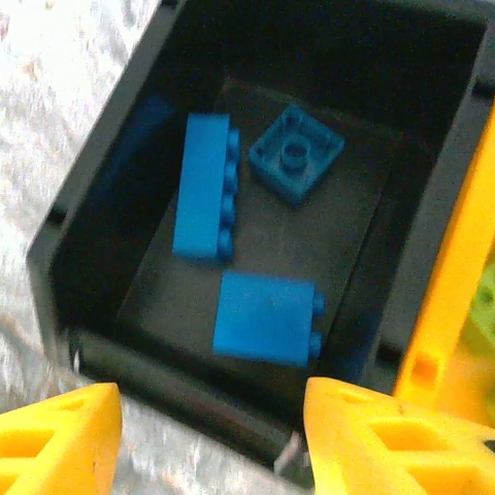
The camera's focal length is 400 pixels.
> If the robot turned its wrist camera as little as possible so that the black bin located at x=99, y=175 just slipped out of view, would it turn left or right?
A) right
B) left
A) right
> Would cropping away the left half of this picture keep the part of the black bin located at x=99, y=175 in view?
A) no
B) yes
A) no
